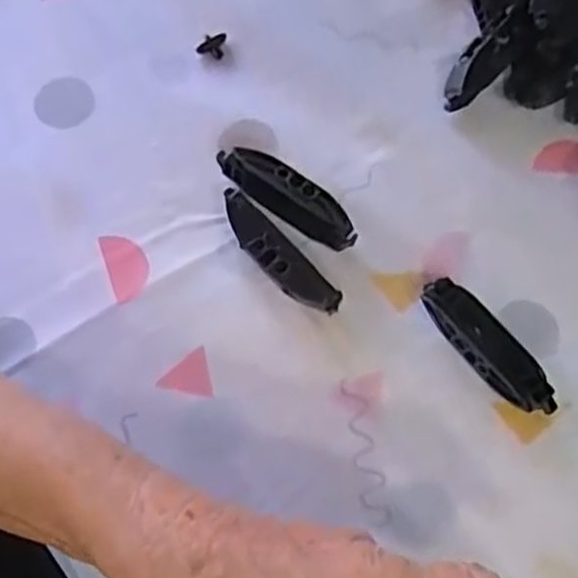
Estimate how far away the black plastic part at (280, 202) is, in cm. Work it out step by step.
Endpoints: (219, 152), (356, 241)
True size ≈ 8.4 cm
Apparent size = √((356 - 219)² + (241 - 152)²) = 163 px
Focal length ≈ 770 px
Distance from the camera = focal length × true size / apparent size = 770 × 8.4 / 163 = 39.7 cm
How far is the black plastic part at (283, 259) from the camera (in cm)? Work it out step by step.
Endpoints: (223, 195), (336, 312)
True size ≈ 8.0 cm
Apparent size = √((336 - 223)² + (312 - 195)²) = 163 px
Distance from the camera = focal length × true size / apparent size = 770 × 8.0 / 163 = 37.8 cm
